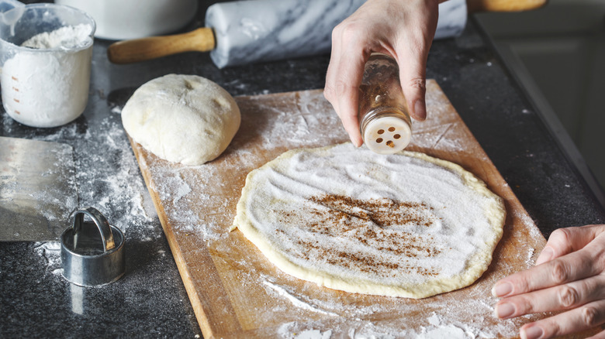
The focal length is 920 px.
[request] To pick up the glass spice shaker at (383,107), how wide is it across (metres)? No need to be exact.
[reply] 0.04 m
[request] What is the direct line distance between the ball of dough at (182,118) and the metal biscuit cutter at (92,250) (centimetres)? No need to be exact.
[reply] 17 cm
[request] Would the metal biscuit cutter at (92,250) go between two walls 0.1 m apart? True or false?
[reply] true
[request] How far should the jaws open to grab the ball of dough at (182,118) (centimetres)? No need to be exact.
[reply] 12 cm
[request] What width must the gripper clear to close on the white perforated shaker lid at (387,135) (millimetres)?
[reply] 42 mm
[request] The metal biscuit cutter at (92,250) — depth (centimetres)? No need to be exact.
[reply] 82 cm
